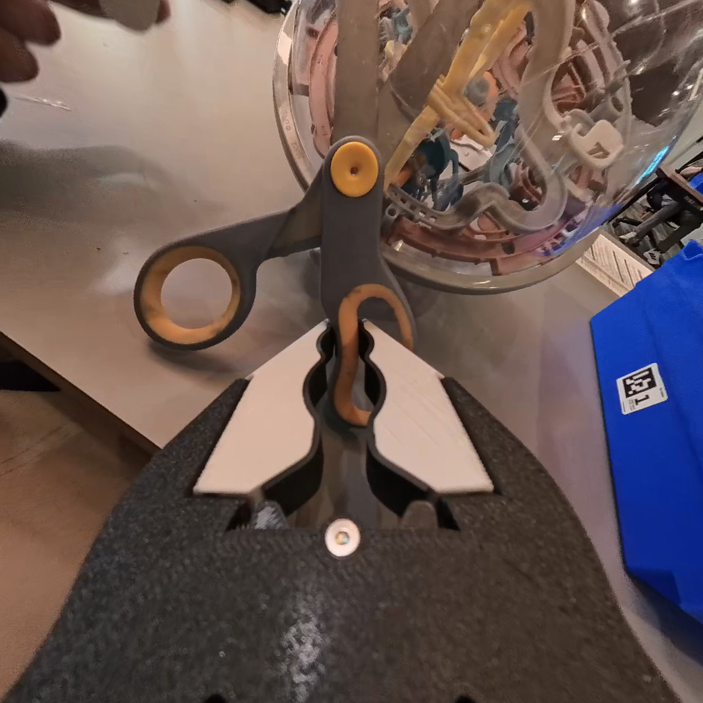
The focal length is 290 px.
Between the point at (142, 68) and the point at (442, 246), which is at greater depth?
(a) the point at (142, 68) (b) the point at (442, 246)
(a)
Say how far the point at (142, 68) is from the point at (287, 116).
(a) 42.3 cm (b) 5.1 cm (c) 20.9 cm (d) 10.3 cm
(c)
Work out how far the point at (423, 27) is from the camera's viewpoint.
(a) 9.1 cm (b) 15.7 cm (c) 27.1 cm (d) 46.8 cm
(a)
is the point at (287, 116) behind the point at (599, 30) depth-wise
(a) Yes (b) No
(a)
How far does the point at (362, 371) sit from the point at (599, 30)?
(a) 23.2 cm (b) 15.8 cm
(b)
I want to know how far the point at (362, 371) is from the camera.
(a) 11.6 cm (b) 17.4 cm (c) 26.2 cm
(b)
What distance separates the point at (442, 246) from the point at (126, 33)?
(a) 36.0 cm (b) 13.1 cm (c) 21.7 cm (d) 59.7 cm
(a)
